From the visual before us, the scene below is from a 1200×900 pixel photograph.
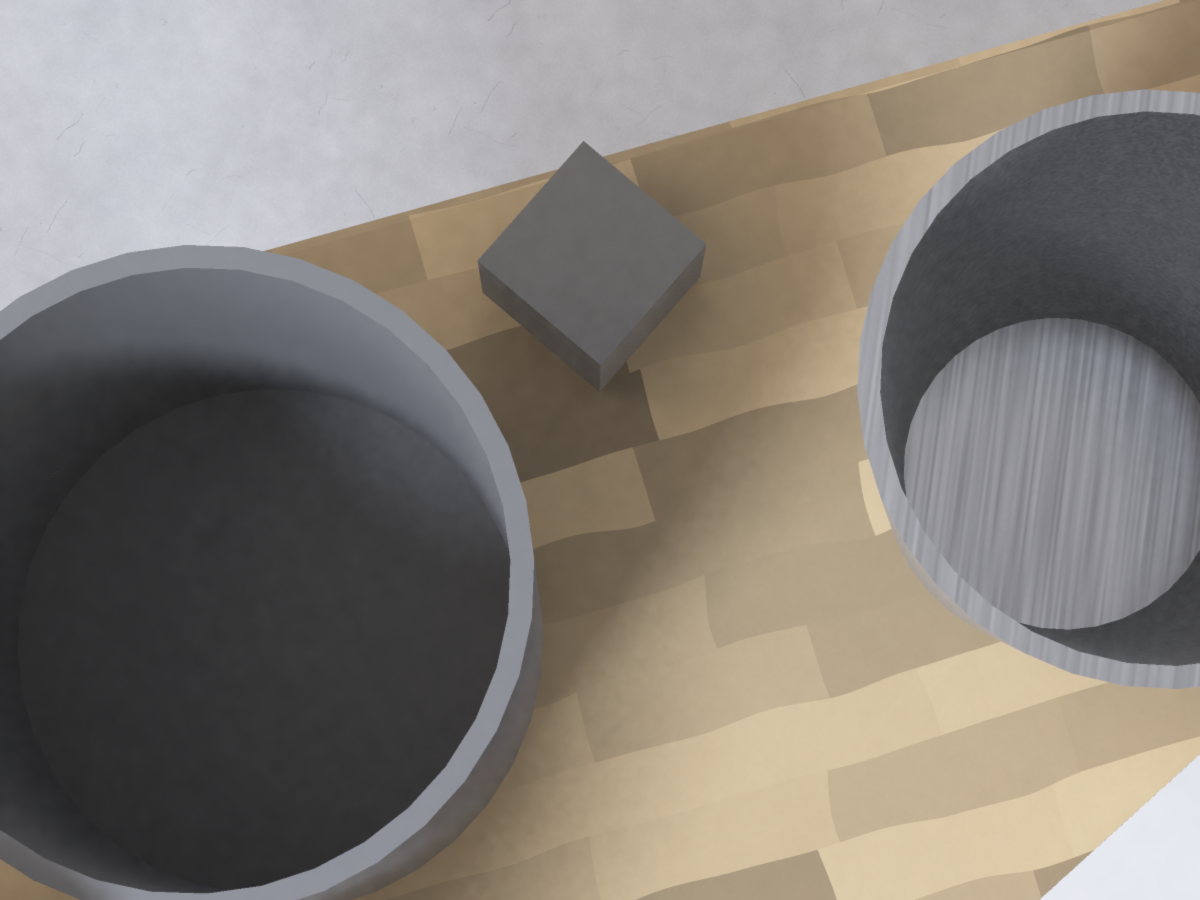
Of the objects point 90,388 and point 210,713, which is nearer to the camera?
point 90,388

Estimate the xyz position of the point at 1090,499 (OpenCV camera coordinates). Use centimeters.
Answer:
(7.8, 0.8, 48.0)

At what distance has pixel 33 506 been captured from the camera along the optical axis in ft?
1.519

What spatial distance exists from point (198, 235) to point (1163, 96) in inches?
32.60

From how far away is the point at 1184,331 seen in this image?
47.1cm

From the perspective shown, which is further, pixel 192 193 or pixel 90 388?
pixel 192 193

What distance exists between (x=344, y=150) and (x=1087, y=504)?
29.74 inches

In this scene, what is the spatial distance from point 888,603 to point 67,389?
0.136 m

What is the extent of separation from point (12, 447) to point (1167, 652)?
0.164m

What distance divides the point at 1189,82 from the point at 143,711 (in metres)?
0.197

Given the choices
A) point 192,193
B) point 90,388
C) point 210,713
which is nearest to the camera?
point 90,388

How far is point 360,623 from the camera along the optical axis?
0.476m

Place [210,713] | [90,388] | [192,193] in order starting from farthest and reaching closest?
[192,193], [210,713], [90,388]

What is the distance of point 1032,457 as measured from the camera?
0.481 m

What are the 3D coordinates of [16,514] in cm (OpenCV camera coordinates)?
(-8.8, 1.0, 45.5)

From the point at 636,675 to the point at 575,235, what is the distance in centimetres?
7.1

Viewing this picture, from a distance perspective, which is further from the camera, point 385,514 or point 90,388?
point 385,514

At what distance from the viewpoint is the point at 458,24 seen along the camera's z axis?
47.66 inches

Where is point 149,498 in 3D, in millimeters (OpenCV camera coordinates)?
(-71, 8, 479)

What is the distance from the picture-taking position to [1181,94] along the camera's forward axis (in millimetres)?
404

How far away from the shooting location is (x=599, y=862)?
0.475m

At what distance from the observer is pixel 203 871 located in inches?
18.53

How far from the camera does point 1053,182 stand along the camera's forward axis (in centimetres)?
42.4
